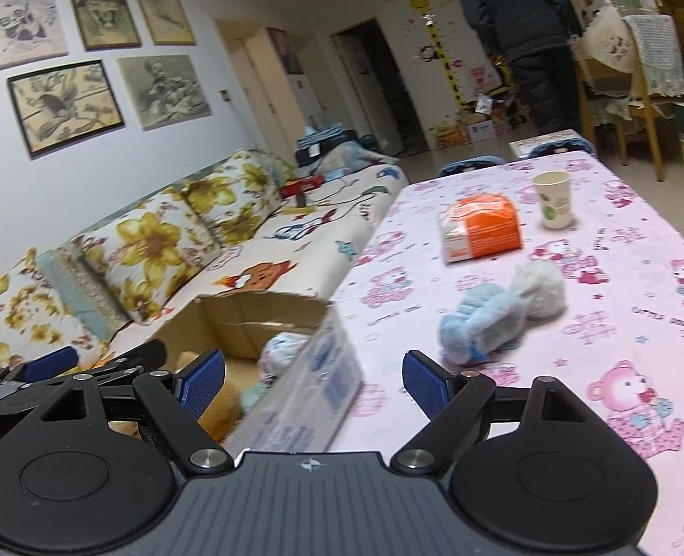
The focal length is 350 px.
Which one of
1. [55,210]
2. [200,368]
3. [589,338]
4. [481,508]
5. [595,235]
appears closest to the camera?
[481,508]

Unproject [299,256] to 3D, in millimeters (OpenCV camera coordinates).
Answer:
(-126, -64, 1053)

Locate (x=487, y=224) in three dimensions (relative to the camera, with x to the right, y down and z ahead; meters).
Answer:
(0.198, -0.071, 0.448)

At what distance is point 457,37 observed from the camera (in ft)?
9.947

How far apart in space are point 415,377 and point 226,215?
135.2 centimetres

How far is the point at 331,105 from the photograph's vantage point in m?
3.669

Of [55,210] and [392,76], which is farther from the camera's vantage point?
[392,76]

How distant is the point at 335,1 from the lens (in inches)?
122.70

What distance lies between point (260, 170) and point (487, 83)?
2934 millimetres

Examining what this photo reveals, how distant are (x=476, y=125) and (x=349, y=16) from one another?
187.6cm

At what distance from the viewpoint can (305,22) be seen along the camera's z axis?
3190 mm

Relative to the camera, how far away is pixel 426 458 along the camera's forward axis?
0.056 metres

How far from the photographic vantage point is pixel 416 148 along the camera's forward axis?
4185 millimetres

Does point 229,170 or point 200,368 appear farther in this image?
point 229,170

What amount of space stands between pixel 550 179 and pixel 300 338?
43.9 cm

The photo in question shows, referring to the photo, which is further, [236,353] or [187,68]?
[187,68]

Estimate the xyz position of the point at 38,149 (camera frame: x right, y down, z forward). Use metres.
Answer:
(-1.079, -0.459, 0.852)

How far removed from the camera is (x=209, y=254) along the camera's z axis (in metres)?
1.217

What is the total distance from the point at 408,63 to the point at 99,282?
3730 millimetres

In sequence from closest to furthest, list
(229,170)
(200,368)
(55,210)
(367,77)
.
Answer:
(200,368) < (55,210) < (229,170) < (367,77)

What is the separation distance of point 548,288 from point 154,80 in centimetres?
184.3

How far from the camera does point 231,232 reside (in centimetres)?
136.2

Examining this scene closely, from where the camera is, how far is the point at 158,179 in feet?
4.549
